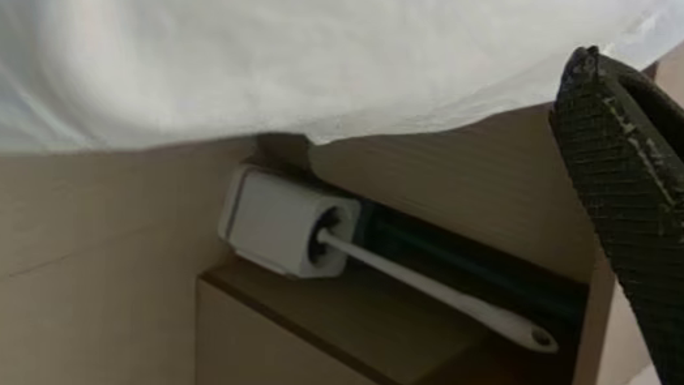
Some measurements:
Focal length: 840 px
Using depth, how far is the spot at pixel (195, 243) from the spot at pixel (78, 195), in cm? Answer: Approximately 21.2 centimeters.
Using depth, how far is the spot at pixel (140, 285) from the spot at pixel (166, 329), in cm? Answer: Approximately 9.5 centimeters.
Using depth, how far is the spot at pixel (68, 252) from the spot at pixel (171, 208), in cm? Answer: Approximately 14.8 centimeters.
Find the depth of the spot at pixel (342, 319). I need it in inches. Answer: Approximately 41.7 inches.
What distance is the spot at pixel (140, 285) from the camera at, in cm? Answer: Approximately 103.3 centimeters.
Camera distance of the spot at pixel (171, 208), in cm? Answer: Approximately 102.4 centimeters.
